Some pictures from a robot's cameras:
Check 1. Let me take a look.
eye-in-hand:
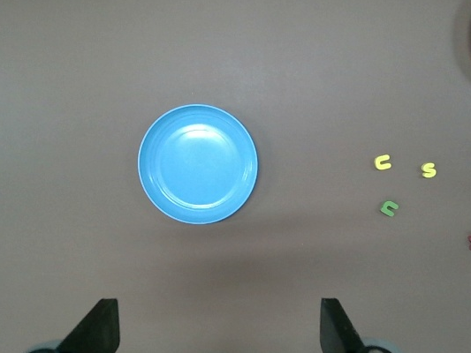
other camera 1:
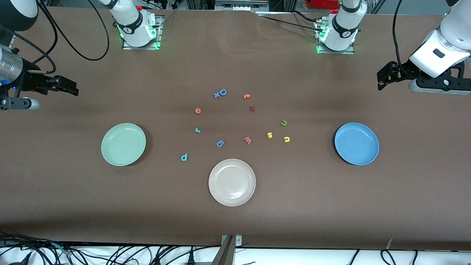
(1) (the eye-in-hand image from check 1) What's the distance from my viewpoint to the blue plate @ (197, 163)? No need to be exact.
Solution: 580 mm
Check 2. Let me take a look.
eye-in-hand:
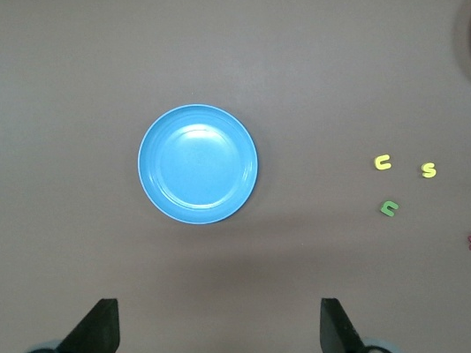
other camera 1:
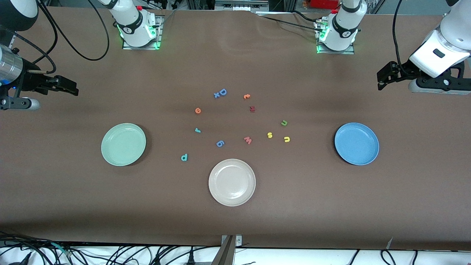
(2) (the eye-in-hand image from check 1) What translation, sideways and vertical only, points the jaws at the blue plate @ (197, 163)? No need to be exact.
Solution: Left: 66 mm, up: 48 mm
